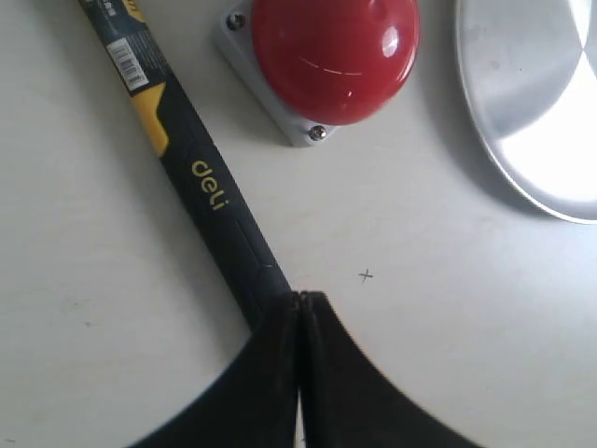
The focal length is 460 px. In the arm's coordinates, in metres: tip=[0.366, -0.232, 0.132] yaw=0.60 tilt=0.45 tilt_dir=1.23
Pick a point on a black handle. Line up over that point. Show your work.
Black handle: at (201, 182)
Going straight down, the gripper lands at: (210, 240)
Error right in the picture ~ -0.004 m
Error up in the picture ~ 0.031 m
Picture right, in the arm's axes = (cos(yaw), sin(yaw)) = (cos(0.60), sin(0.60)) = (0.825, 0.565)
Picture up, in the arm's axes = (-sin(yaw), cos(yaw)) = (-0.565, 0.825)
Move = error right * picture right + error up * picture up = -0.004 * (0.825, 0.565) + 0.031 * (-0.565, 0.825) = (-0.021, 0.023) m
Target = tip + move = (0.366, -0.232) + (-0.021, 0.023) = (0.345, -0.209) m
Length of the move = sqrt((-0.021)**2 + 0.023**2) = 0.031 m
Lined up already (within 0.02 m)? 0.031 >= 0.02, so no
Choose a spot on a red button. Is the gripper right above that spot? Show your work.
Red button: at (335, 56)
Going straight down, the gripper lands at: (210, 240)
Error right in the picture ~ 0.052 m
Error up in the picture ~ 0.090 m
Picture right, in the arm's axes = (cos(yaw), sin(yaw)) = (cos(0.60), sin(0.60)) = (0.825, 0.565)
Picture up, in the arm's axes = (-sin(yaw), cos(yaw)) = (-0.565, 0.825)
Move = error right * picture right + error up * picture up = 0.052 * (0.825, 0.565) + 0.090 * (-0.565, 0.825) = (-0.008, 0.104) m
Target = tip + move = (0.366, -0.232) + (-0.008, 0.104) = (0.358, -0.128) m
Length of the move = sqrt((-0.008)**2 + 0.104**2) = 0.104 m
Lined up (within 0.02 m)? 0.104 >= 0.02, so no
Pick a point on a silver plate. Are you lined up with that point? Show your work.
Silver plate: at (541, 104)
Going straight down, the gripper lands at: (210, 240)
Error right in the picture ~ 0.245 m
Error up in the picture ~ 0.082 m
Picture right, in the arm's axes = (cos(yaw), sin(yaw)) = (cos(0.60), sin(0.60)) = (0.825, 0.565)
Picture up, in the arm's axes = (-sin(yaw), cos(yaw)) = (-0.565, 0.825)
Move = error right * picture right + error up * picture up = 0.245 * (0.825, 0.565) + 0.082 * (-0.565, 0.825) = (0.156, 0.206) m
Target = tip + move = (0.366, -0.232) + (0.156, 0.206) = (0.522, -0.026) m
Length of the move = sqrt(0.156**2 + 0.206**2) = 0.258 m
Lined up (within 0.02 m)? 0.258 >= 0.02, so no
